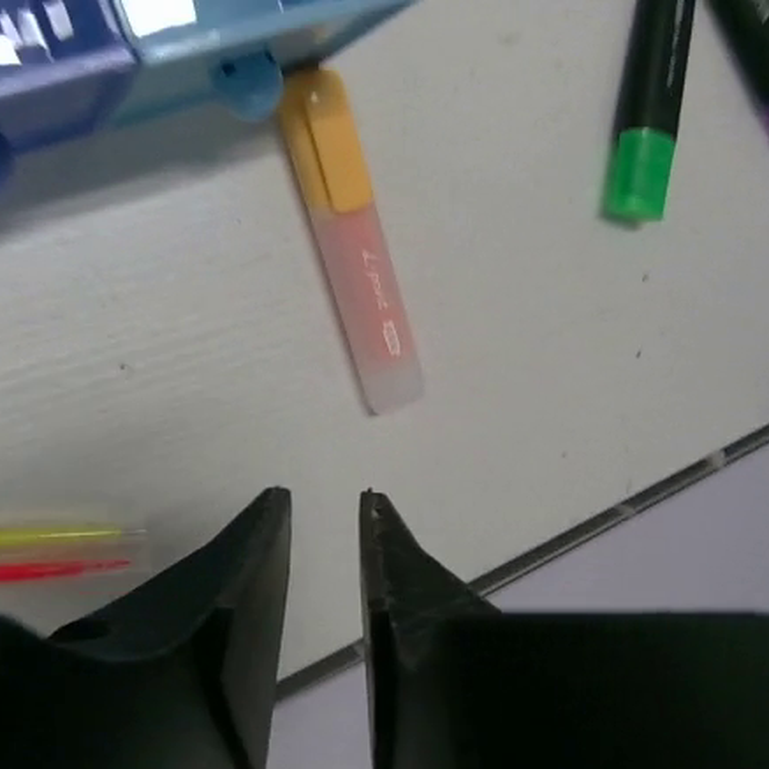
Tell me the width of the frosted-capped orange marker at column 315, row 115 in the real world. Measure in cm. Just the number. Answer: 2.2
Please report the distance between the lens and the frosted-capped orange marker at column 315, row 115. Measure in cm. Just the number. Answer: 21.8
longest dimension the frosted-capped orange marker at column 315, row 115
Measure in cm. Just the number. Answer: 11.9
